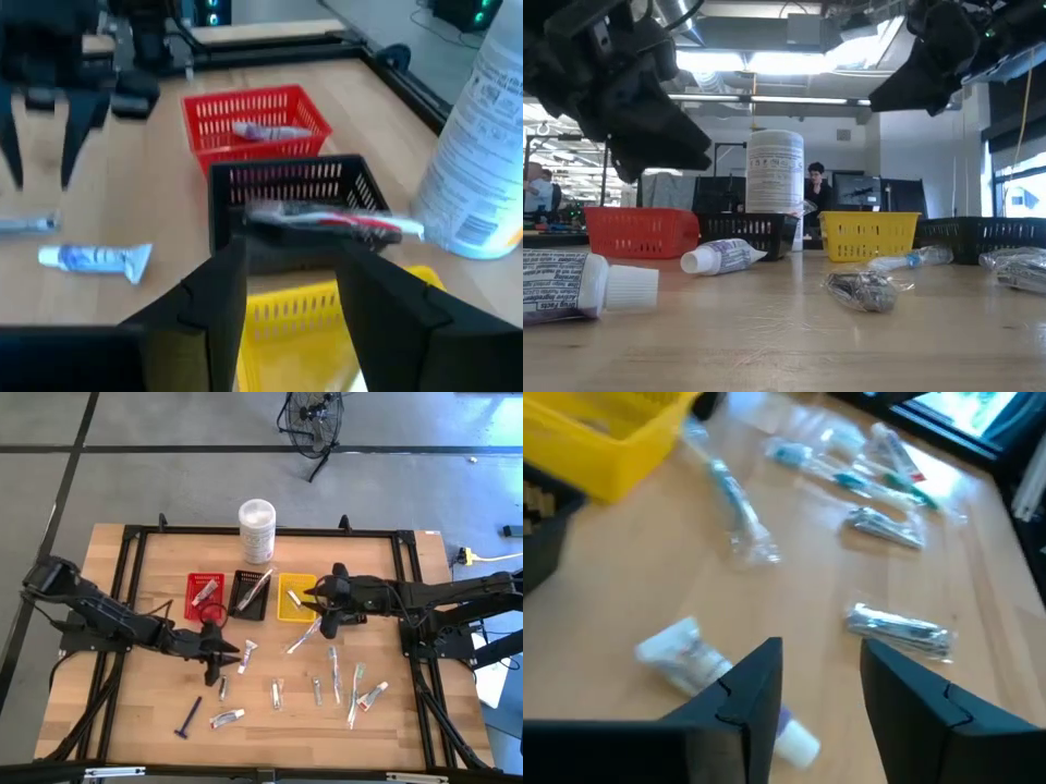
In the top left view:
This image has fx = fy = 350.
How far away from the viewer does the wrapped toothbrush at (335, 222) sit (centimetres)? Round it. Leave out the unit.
30
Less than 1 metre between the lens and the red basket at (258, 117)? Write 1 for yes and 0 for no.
1
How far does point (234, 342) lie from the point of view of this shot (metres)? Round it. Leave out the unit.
0.08
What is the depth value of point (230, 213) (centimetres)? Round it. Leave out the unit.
37
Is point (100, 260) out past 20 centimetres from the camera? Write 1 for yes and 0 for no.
1
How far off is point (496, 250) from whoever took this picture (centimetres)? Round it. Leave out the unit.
32
